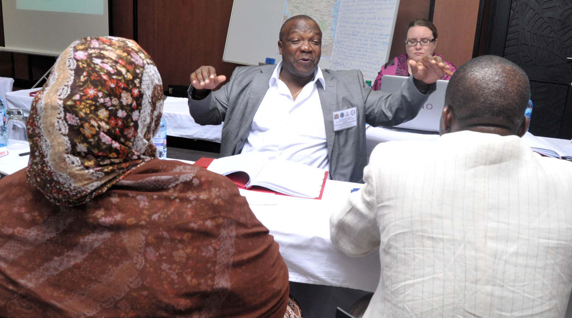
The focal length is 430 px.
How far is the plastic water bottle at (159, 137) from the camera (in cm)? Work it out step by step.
Endpoints: (162, 116), (161, 159)
True span: about 19.7 cm
Span in pixels = sqrt((162 - 161)^2 + (159 - 116)^2) = 43 px
Distance from the camera = focal length * true span / span in pixels = 430 * 19.7 / 43 = 197.0 cm
